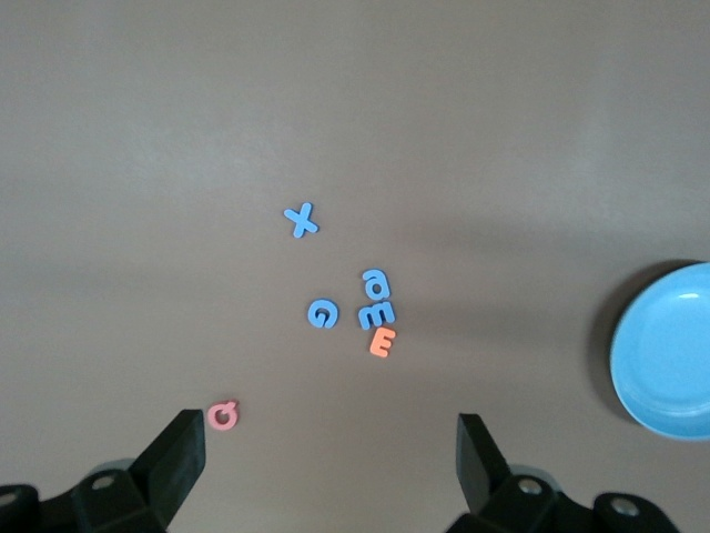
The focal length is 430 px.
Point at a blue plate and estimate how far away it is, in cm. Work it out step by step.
Pixel: (661, 338)
Edges: (660, 279), (660, 433)
Apparent size = 433 − 279 = 154 px
Real size ≈ 17.3 cm
Distance = focal length × real size ÷ apparent size = 430 × 17.3 ÷ 154 = 48.3 cm
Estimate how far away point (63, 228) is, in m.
0.46
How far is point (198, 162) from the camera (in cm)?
44.6
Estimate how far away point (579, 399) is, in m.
0.49
